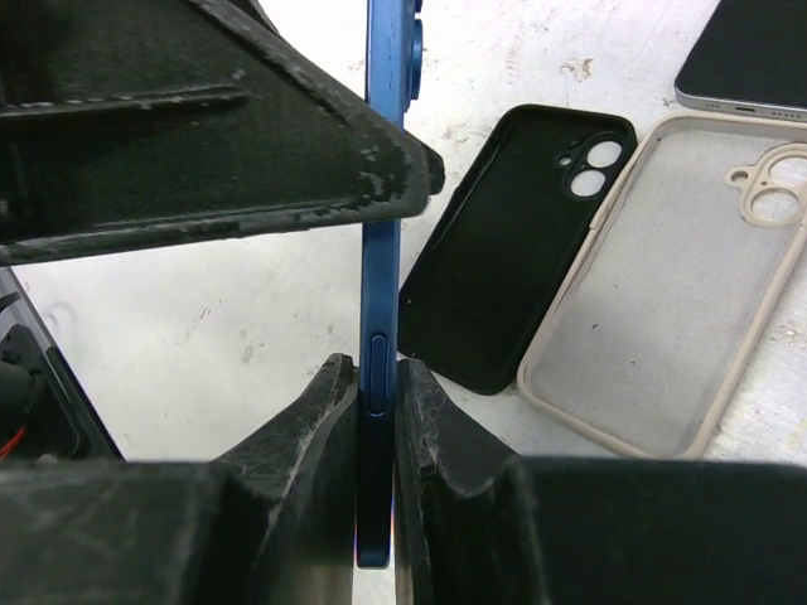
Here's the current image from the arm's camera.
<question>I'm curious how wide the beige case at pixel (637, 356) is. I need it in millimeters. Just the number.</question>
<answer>79</answer>
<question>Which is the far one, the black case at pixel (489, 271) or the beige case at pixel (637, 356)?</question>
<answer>black case</answer>
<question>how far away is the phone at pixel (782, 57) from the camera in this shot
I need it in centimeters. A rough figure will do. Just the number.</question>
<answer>24</answer>
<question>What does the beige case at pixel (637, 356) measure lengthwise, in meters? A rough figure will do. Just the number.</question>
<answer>0.15</answer>
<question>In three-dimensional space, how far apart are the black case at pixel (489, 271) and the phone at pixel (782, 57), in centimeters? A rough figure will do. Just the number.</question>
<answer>16</answer>
